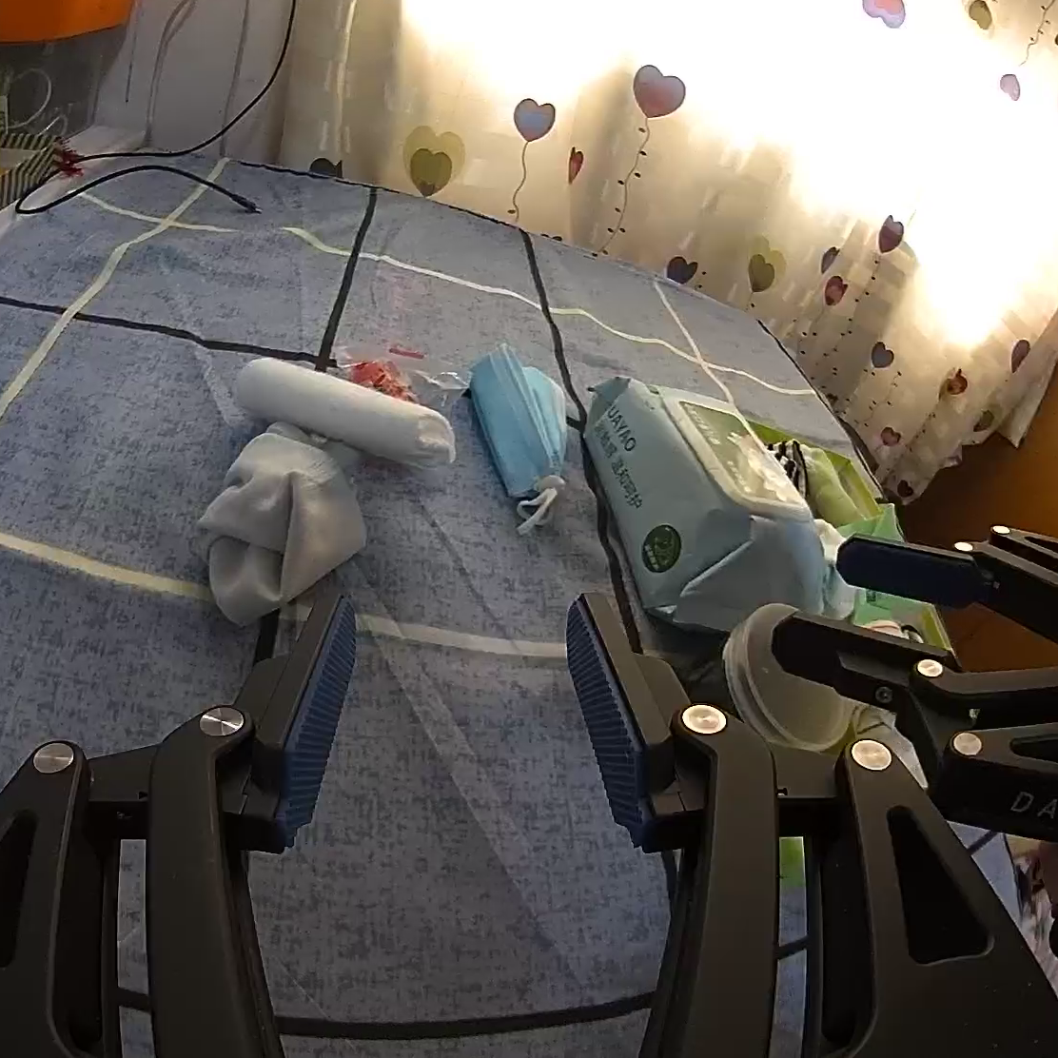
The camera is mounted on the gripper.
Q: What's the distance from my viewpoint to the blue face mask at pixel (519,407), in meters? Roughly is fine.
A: 0.31 m
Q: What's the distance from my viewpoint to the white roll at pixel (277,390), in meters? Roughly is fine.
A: 0.25 m
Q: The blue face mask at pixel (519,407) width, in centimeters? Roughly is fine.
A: 4 cm
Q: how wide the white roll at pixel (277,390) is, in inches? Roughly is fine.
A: 1 in
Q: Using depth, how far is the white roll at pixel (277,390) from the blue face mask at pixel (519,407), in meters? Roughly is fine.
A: 0.13 m
